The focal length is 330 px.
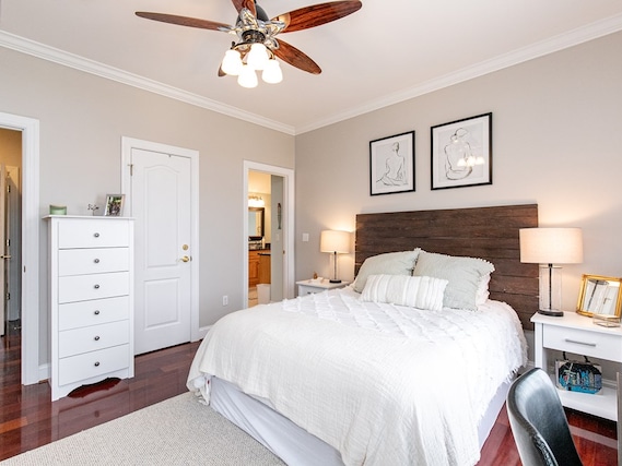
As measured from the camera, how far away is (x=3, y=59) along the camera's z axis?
244cm

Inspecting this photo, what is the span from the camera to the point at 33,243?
2.55 m

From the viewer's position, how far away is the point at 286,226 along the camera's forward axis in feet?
15.2

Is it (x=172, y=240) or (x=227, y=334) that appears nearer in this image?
(x=227, y=334)

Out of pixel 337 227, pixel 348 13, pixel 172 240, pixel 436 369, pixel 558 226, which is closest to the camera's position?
pixel 436 369

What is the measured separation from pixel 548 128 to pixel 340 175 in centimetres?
210

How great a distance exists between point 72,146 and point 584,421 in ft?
14.3

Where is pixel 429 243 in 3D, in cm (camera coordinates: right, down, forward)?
(115, 11, 328)

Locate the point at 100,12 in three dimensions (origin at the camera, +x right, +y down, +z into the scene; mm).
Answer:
(-1447, -1510, 2190)

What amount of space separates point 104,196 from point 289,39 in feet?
6.99

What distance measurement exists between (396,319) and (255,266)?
5.53 metres

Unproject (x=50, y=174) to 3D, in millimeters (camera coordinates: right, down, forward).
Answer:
(-2172, -491, 2649)

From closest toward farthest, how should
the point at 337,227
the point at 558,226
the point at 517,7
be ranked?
1. the point at 517,7
2. the point at 558,226
3. the point at 337,227

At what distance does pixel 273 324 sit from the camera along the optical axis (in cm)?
192

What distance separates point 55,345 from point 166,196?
1638mm

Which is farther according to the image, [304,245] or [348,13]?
[304,245]

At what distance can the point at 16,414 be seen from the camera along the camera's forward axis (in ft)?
6.92

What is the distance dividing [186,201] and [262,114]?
1483 mm

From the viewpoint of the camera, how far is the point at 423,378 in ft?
4.34

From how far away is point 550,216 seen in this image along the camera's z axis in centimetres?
271

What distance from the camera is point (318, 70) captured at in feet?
7.81

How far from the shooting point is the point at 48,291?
8.54ft

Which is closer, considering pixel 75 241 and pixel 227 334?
pixel 227 334
